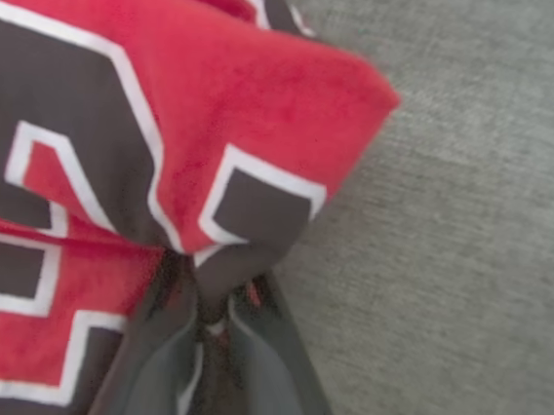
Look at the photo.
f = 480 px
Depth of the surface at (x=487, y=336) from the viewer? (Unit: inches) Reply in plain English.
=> The surface at (x=487, y=336) sits about 3.8 in away.
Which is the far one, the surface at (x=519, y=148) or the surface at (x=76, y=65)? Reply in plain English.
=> I think the surface at (x=519, y=148).
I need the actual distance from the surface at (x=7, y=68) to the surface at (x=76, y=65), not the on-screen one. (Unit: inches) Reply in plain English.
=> Roughly 0.4 in.
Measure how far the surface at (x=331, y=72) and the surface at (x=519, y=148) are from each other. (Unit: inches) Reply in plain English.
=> 1.7 in or so.
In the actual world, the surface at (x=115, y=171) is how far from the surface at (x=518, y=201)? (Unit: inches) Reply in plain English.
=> ~2.8 in
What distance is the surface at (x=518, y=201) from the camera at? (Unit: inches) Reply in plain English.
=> Depth: 3.7 in.
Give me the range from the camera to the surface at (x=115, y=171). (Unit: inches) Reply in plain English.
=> Approximately 2.9 in.
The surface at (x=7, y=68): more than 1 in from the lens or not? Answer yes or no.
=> yes
